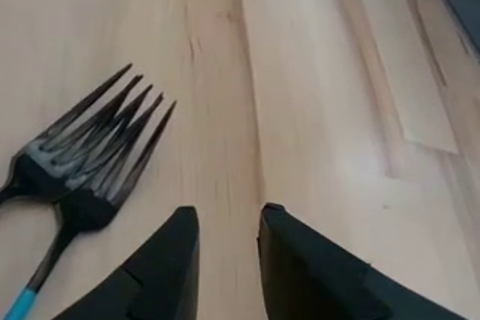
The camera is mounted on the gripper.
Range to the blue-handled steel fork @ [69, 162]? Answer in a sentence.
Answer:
The camera is 6.3 in from the blue-handled steel fork @ [69, 162].
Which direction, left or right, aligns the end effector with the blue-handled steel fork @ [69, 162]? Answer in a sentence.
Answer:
I'm going with left.
